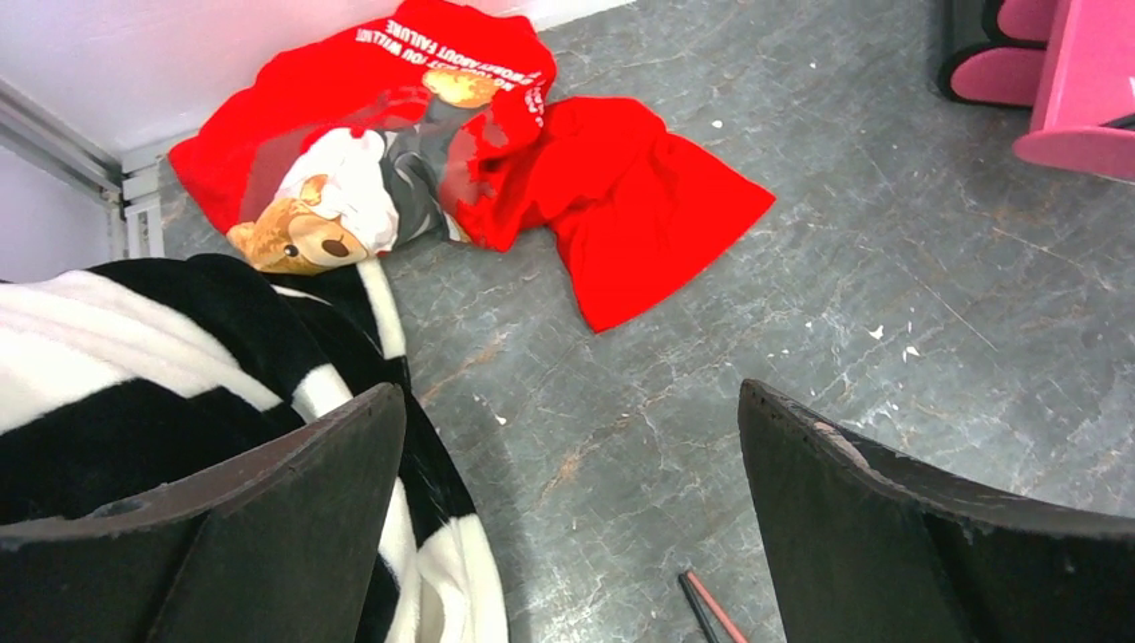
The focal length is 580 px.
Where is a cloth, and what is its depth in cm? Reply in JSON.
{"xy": [391, 137], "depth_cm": 36.9}
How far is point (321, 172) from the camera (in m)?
0.389
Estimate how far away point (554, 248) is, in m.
0.442
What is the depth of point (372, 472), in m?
0.124
